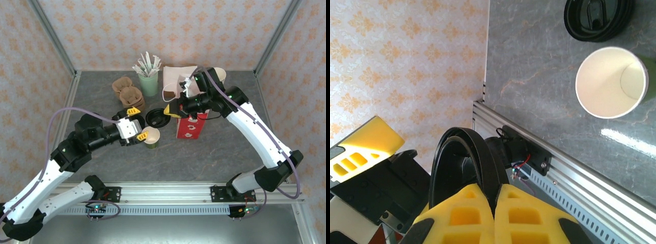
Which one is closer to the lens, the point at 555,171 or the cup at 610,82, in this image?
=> cup at 610,82
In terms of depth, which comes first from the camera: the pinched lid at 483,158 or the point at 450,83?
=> pinched lid at 483,158
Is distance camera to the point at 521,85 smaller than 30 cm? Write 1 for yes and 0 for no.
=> 0
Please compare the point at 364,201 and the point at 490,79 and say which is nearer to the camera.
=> point at 364,201
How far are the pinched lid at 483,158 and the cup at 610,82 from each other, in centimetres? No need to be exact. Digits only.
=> 30
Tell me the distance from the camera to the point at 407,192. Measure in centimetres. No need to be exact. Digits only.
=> 21
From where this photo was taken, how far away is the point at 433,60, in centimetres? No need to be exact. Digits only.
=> 66
